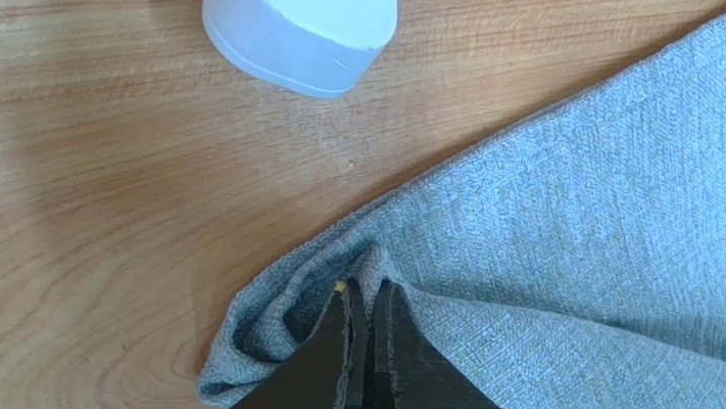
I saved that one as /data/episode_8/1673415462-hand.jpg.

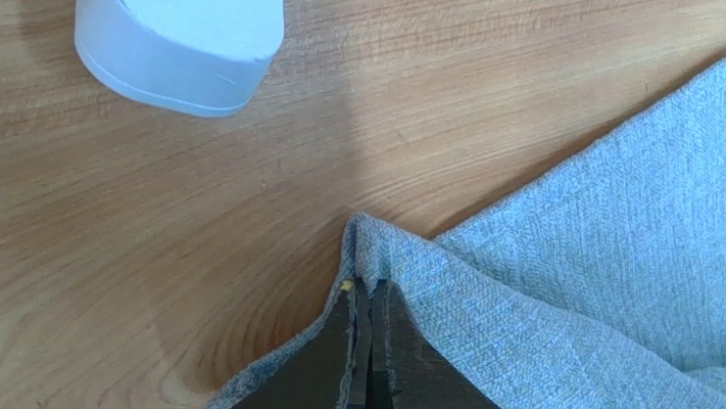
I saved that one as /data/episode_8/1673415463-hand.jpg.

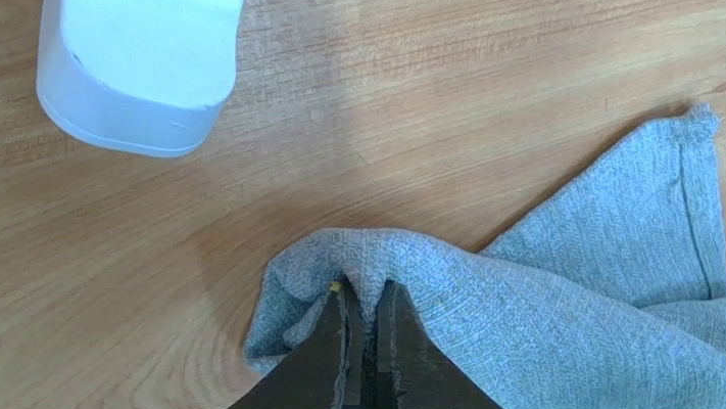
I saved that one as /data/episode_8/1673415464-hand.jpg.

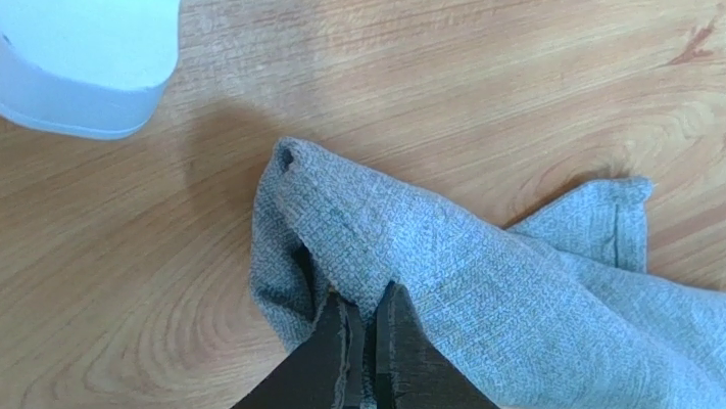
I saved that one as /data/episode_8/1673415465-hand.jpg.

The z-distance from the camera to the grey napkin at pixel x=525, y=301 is 17.5 cm.
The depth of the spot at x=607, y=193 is 22.4 cm.
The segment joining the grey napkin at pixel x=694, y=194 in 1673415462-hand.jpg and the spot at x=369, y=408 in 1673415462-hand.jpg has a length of 14.8 cm.
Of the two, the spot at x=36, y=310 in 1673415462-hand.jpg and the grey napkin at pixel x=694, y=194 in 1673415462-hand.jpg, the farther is the grey napkin at pixel x=694, y=194 in 1673415462-hand.jpg.
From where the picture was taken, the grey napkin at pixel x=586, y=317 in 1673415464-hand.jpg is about 18.3 cm away.
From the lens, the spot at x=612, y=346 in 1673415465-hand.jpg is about 19.5 cm away.
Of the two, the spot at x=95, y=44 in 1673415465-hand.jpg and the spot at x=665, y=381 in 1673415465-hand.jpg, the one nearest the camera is the spot at x=95, y=44 in 1673415465-hand.jpg.
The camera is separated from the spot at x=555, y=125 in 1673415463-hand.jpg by 17.7 cm.
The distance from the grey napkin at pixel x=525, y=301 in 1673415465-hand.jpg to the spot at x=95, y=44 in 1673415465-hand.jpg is 12.2 cm.
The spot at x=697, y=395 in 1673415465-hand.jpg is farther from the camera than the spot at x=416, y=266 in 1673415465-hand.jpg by 7.8 cm.
